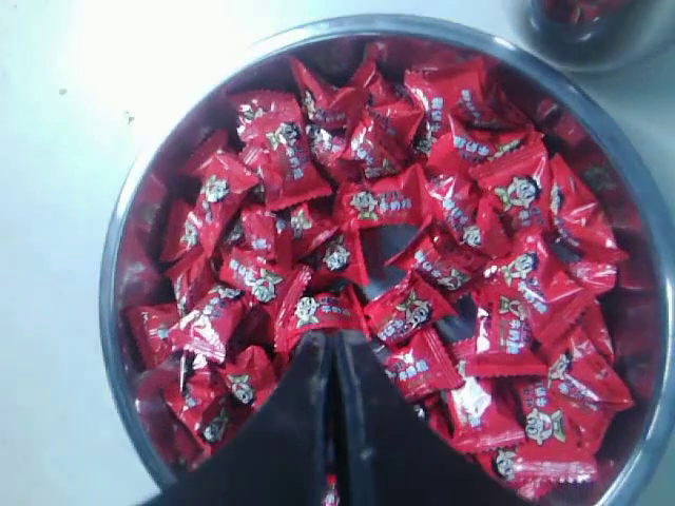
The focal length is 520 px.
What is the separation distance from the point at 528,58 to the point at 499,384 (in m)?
0.12

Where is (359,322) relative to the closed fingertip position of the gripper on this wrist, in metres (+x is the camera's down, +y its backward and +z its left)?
(0.008, -0.107, -0.011)

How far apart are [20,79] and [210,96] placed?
0.521ft

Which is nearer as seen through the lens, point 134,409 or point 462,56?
point 462,56

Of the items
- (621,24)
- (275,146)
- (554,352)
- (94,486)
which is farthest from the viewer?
(94,486)

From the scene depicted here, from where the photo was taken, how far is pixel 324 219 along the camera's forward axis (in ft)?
0.74

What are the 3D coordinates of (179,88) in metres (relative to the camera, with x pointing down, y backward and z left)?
(-0.076, -0.277, 0.083)

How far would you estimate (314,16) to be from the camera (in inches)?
10.04

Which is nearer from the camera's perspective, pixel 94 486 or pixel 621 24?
pixel 621 24

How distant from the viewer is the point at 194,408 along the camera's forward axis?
22.7 cm

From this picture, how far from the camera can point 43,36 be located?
1.014 ft

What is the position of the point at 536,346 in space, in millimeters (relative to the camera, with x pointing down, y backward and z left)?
(45, -203, -78)

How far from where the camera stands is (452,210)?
20.6 centimetres

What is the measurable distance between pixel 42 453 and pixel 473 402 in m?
0.25

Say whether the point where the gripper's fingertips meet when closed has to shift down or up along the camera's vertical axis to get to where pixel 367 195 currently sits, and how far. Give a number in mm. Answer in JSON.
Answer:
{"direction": "up", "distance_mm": 47}

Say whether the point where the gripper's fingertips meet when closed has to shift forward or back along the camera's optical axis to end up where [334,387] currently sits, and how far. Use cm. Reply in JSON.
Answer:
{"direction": "back", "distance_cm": 2.5}

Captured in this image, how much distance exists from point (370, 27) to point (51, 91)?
0.20 meters

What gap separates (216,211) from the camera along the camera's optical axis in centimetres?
22.8

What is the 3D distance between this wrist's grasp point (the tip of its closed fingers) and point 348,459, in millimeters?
49

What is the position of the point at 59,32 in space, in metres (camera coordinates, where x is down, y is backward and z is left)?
(-0.116, -0.305, 0.161)

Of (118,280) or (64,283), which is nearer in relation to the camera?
(118,280)

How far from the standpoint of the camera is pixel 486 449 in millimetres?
201

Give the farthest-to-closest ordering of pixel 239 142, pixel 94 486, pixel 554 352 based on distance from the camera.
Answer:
1. pixel 94 486
2. pixel 239 142
3. pixel 554 352

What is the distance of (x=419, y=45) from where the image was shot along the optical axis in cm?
20.5

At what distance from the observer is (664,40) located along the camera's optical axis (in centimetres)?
17.9

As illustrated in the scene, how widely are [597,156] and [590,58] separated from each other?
36mm

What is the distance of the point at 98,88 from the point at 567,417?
28.3 cm
